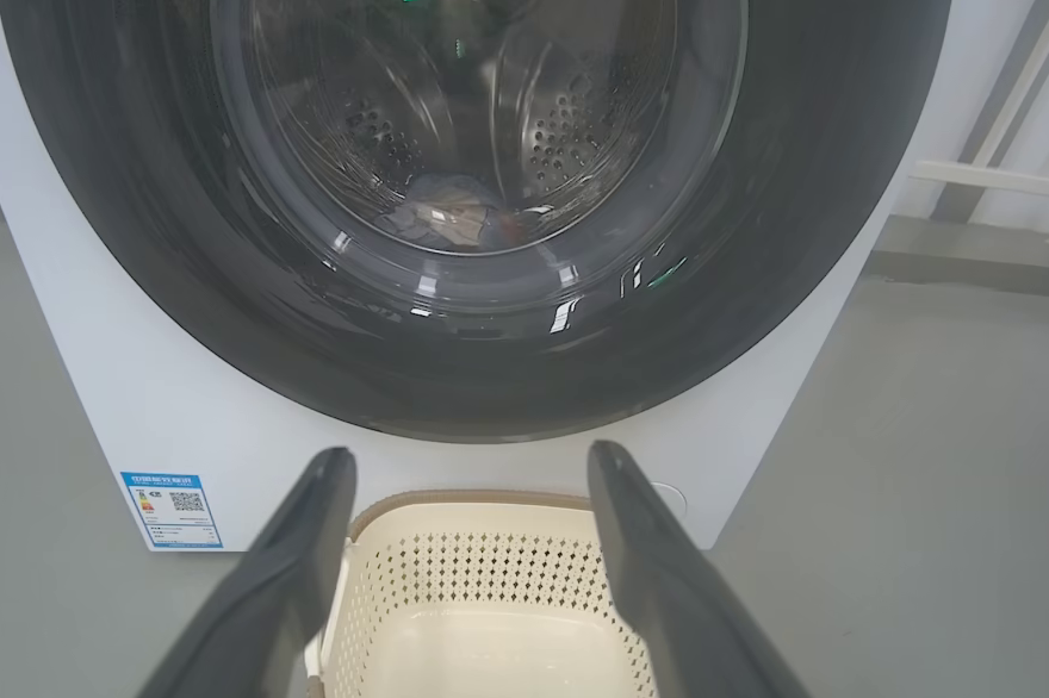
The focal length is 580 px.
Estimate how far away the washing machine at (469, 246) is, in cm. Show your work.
True size ≈ 57.0 cm
Opposite edges: (17, 246), (870, 246)
Size in pixels = 870 − 17 = 853 px
Distance from the camera = focal length × true size / size in pixels = 580 × 57.0 / 853 = 38.8 cm
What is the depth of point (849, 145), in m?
0.307
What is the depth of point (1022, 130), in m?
1.140
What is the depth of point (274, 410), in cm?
44.5
